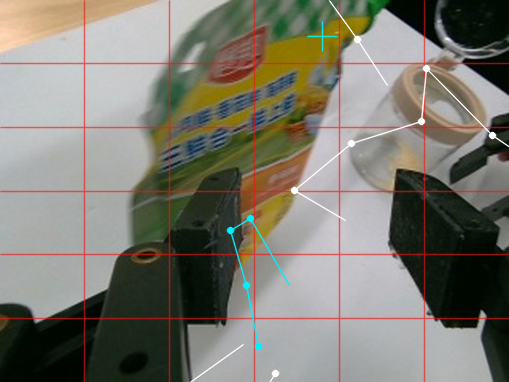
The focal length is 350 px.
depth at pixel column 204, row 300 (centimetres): 7.8
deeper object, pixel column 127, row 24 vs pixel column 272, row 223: pixel column 127, row 24
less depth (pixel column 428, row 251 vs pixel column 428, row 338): pixel column 428, row 251
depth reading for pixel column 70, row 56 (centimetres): 32.0
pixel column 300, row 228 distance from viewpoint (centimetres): 28.3
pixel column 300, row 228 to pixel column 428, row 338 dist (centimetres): 13.3
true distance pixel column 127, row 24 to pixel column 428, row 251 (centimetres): 37.5
